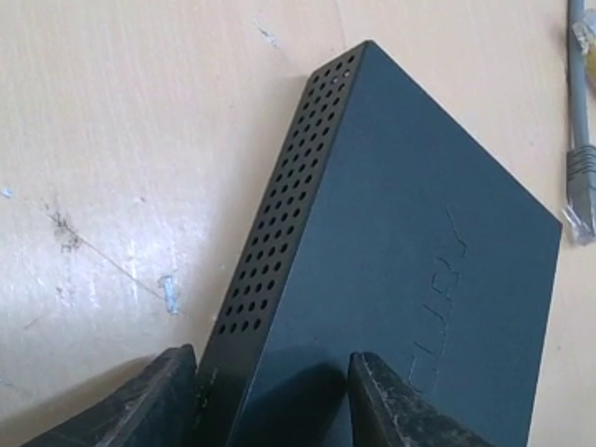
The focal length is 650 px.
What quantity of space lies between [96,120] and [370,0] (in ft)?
0.359

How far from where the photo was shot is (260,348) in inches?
5.41

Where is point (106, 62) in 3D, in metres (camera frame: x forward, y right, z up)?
(0.157, -0.045, 0.038)

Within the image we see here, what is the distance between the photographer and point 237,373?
0.455ft

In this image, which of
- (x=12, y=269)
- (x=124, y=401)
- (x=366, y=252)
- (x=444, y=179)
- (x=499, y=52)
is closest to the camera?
(x=124, y=401)

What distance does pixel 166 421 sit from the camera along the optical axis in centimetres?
11.9

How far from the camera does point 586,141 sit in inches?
11.06

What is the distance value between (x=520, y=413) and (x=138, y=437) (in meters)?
0.129

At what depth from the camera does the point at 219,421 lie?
0.134m

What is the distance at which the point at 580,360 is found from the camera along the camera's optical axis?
25.8cm

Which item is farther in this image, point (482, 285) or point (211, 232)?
point (482, 285)

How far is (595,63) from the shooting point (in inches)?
11.71

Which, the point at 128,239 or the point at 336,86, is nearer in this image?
the point at 128,239

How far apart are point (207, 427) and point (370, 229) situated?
0.206 ft

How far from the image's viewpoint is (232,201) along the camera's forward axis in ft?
0.560

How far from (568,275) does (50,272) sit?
0.208 meters

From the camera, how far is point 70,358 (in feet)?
0.447

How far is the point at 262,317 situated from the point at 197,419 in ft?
0.088

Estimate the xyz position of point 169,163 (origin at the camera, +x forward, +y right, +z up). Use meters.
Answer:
(0.162, -0.032, 0.014)

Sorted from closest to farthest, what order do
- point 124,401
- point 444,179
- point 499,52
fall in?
point 124,401
point 444,179
point 499,52

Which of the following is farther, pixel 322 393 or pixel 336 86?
pixel 336 86

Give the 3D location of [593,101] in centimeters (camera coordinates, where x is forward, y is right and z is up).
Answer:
(30.5, 13.7, 5.6)
